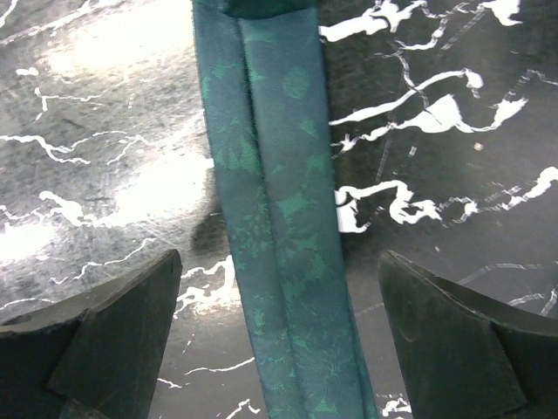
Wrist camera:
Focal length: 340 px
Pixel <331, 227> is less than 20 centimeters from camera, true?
yep
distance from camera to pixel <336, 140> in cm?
15.2 centimeters
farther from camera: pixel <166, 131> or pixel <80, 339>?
pixel <166, 131>
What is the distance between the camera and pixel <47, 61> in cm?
14.6 centimeters
